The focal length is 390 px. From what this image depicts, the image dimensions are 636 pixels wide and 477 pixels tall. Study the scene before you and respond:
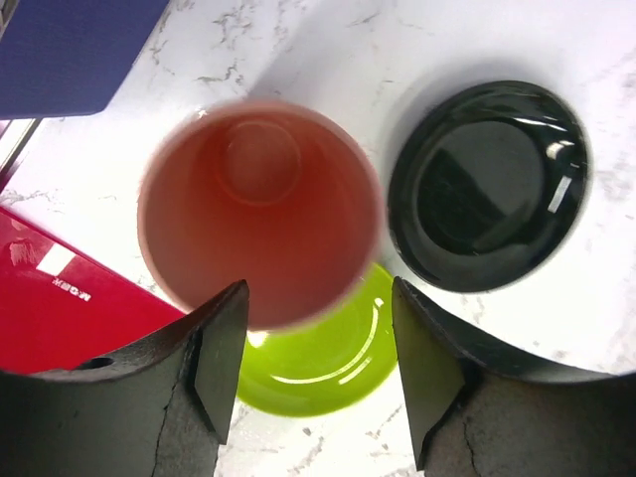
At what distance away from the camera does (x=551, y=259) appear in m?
0.319

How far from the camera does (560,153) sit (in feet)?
0.882

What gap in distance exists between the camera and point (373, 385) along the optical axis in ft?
1.038

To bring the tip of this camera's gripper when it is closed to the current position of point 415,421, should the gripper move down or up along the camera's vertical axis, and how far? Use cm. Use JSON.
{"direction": "down", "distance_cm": 3.3}

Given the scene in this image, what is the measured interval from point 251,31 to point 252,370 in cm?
23.9

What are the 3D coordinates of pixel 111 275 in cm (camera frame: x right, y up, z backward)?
(-14.6, -2.5, -26.6)

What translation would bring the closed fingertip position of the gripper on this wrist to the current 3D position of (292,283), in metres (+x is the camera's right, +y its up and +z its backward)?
(-0.012, -0.001, -0.026)

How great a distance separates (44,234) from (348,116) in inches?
8.33

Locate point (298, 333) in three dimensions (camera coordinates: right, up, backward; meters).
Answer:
(-0.019, -0.072, -0.301)

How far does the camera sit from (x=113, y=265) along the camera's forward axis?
265mm

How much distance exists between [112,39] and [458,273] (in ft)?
0.855

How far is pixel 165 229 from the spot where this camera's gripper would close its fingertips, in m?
0.066

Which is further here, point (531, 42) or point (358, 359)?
point (358, 359)

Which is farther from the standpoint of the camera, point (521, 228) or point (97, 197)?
point (521, 228)

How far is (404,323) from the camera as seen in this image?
12.4cm

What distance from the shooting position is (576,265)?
325 millimetres

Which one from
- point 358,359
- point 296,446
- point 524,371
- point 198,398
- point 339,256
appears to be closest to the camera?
point 524,371

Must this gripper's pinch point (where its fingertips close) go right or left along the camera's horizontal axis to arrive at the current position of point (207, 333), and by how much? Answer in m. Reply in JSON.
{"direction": "left", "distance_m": 0.027}

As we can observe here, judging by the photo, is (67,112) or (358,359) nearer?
(67,112)

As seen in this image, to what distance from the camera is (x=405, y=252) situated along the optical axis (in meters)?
0.277

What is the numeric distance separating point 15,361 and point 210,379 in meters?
0.265

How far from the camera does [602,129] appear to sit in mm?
284

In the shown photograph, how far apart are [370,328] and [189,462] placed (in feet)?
0.767

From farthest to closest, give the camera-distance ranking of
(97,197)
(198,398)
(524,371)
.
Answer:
(97,197)
(198,398)
(524,371)

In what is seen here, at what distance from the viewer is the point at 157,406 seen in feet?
0.225

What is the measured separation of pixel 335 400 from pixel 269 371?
2.37 inches

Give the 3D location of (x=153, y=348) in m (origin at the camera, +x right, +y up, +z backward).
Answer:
(-0.037, -0.023, -0.084)
